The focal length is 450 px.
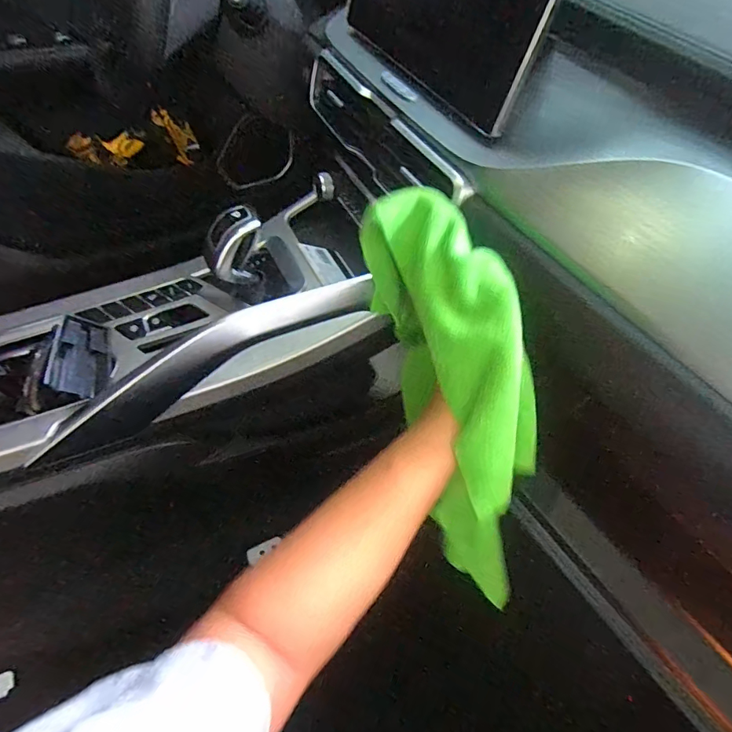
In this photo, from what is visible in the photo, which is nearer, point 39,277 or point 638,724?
point 638,724

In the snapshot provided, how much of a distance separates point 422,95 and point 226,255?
24.6 centimetres

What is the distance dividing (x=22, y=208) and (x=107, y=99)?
287 millimetres

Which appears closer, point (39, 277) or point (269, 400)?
point (269, 400)

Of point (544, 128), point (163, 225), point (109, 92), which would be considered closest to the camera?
point (544, 128)

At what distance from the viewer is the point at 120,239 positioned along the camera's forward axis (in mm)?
1232

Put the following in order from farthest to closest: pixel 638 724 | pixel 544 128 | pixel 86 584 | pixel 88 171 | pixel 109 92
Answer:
pixel 88 171 > pixel 109 92 > pixel 86 584 > pixel 638 724 > pixel 544 128

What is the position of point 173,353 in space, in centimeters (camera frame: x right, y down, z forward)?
(-16.6, -1.0, 40.4)

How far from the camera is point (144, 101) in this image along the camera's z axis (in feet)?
3.269

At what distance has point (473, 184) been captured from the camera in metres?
0.380

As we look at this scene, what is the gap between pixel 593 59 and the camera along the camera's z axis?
0.327 m

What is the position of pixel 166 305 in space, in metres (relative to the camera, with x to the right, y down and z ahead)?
(-0.227, -0.068, 0.537)

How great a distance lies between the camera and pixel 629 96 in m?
0.325

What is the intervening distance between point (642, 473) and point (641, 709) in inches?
14.73

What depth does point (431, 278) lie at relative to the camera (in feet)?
1.105

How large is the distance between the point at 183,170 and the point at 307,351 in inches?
33.85

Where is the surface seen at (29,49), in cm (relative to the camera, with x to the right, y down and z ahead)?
(-57.4, -53.9, 84.5)

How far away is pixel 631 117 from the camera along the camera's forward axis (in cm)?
32.9

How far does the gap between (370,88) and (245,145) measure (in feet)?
2.389

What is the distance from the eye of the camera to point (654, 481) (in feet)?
1.109

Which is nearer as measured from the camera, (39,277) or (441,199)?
(441,199)

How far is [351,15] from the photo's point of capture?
0.511 metres

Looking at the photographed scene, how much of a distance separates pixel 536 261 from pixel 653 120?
0.123m
